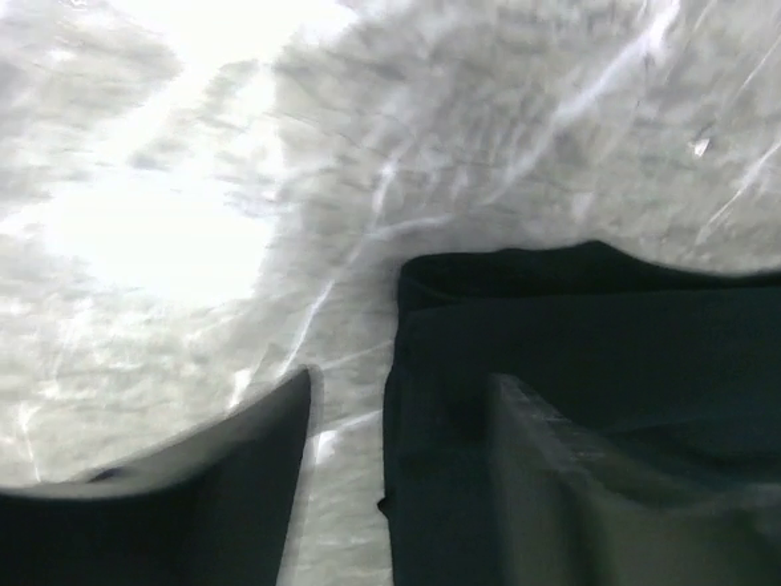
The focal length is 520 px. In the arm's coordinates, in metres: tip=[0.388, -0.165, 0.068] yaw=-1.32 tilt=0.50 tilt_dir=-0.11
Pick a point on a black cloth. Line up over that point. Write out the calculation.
Black cloth: pixel (715, 375)
Spot straight below the gripper: (383, 314)
Gap right in the image ≈ 0.134 m
Gap up in the image ≈ -0.029 m
Image right, in the arm's axes = (cos(yaw), sin(yaw)) = (cos(-1.32), sin(-1.32)) = (0.248, -0.969)
Image up, in the arm's axes = (-sin(yaw), cos(yaw)) = (0.969, 0.248)
Move = gap right × image right + gap up × image up = 0.134 × (0.248, -0.969) + (-0.029) × (0.969, 0.248) = (0.005, -0.137) m
Goal = tip + move = (0.388, -0.165) + (0.005, -0.137) = (0.393, -0.302) m
Length of the move = √(0.005² + (-0.137)²) = 0.137 m
Already lined up (within 0.02 m)? 0.137 ≥ 0.02, so no
